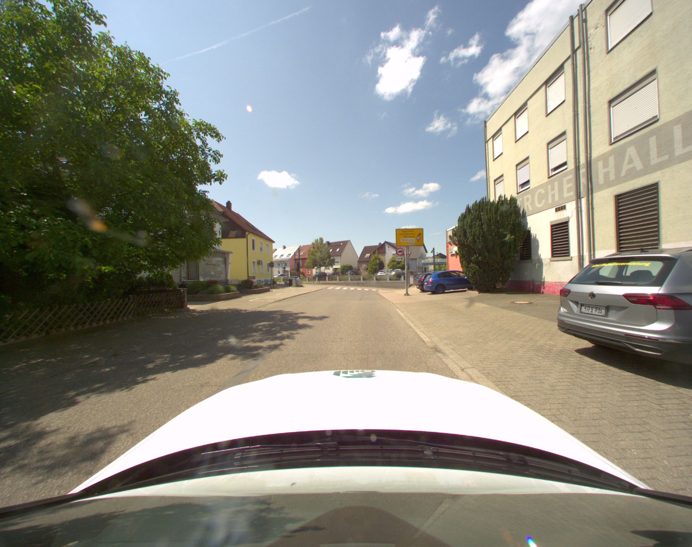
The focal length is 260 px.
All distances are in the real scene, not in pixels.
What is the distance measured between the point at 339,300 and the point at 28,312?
40.0 feet

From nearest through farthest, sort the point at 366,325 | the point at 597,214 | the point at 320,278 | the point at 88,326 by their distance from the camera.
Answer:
the point at 366,325 < the point at 88,326 < the point at 597,214 < the point at 320,278

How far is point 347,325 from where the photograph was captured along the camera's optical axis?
24.6 ft

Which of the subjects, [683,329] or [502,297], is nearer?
[683,329]

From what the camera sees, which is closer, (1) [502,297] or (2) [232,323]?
(2) [232,323]

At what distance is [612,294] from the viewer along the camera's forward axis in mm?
3529

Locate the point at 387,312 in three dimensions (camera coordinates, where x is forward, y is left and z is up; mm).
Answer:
(10101, -1428, -1544)

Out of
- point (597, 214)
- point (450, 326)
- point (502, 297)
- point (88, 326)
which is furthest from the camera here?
point (502, 297)

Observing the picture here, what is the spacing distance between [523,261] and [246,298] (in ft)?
56.9

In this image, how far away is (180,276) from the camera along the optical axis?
19.0m

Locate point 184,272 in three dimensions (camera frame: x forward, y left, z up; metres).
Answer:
(21.04, 13.49, -0.05)

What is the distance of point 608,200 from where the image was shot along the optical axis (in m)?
9.46

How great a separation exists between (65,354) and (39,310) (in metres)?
2.48

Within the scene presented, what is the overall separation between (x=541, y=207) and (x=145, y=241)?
666 inches

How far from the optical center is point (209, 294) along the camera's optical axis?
16.7 metres

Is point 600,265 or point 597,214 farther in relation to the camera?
point 597,214

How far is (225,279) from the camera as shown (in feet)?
85.3

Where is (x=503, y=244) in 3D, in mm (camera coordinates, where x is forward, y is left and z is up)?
(13578, -8011, 1433)

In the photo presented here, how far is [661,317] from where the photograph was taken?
123 inches

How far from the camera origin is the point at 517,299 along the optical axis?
11.4 m

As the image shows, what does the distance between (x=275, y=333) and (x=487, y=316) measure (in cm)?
632

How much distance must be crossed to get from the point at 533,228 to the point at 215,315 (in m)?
15.9

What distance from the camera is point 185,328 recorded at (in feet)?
27.5
